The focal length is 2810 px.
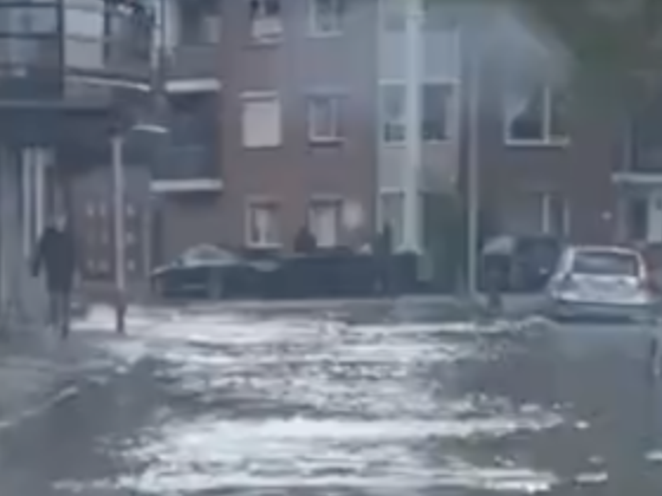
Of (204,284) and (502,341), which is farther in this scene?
(204,284)

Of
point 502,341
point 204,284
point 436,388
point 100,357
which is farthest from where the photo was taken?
point 204,284

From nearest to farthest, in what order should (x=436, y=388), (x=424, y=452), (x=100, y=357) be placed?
(x=424, y=452) → (x=436, y=388) → (x=100, y=357)

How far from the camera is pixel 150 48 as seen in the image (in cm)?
4109

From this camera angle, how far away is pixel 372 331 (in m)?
46.0

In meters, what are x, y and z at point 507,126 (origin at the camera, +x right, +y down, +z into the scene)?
(4.48, -3.09, 71.63)

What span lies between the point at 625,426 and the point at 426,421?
165 cm

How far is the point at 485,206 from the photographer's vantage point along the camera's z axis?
71.5m

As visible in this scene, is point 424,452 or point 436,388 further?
point 436,388

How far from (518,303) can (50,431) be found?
129ft

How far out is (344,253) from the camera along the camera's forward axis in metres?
68.6

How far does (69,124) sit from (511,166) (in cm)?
3478

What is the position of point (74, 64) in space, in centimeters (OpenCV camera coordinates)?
(-337, -241, 3700)

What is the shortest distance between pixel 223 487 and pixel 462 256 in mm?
52747

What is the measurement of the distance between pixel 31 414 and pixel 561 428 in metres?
4.89

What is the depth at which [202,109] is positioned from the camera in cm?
7675

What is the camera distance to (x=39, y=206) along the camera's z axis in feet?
158

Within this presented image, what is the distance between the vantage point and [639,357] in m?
36.6

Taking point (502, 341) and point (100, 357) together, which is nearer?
point (100, 357)

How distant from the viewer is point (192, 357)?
35.7 metres

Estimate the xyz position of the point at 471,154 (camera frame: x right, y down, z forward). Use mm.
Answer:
(3527, -2338, 70582)

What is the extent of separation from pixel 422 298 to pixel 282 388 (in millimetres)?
38795

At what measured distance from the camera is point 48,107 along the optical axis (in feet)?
121
